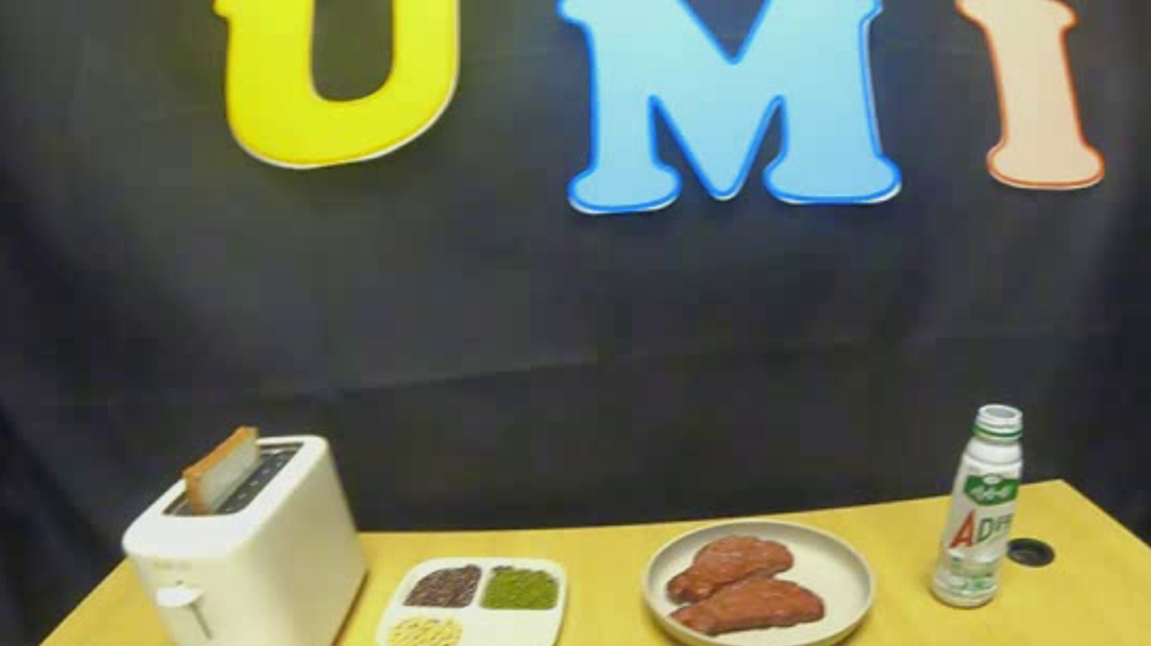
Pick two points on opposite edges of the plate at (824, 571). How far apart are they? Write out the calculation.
Actual size: about 19.9 cm
Opposite edges: (645, 590), (873, 590)
Apparent size = 873 - 645 = 228 px
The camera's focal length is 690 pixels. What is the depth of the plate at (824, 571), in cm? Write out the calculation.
Distance = focal length * actual size / apparent size = 690 * 19.9 / 228 = 60.2 cm
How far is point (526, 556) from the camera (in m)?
0.668
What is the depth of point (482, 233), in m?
0.677
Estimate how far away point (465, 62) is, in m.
0.619
